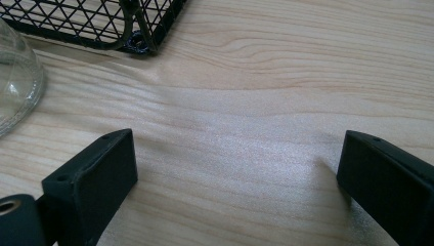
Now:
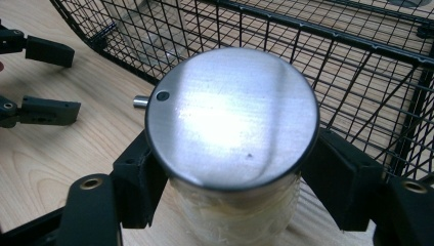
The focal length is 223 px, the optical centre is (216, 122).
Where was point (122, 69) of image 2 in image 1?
out of view
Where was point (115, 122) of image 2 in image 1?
out of view
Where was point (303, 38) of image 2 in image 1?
out of view
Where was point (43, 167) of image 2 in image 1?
out of view
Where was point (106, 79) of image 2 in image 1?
out of view
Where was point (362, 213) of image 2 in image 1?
on the gripper
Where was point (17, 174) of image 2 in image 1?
out of view
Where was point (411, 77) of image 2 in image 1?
out of view
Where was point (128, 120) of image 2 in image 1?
out of view
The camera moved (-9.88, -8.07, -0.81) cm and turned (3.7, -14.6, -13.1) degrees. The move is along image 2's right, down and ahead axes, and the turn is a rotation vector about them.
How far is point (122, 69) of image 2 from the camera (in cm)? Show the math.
In image 1: out of view, so can't triangulate
Depth by eye ≈ 23.8 cm
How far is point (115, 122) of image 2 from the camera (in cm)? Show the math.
In image 1: out of view, so can't triangulate
Depth by eye ≈ 20.0 cm
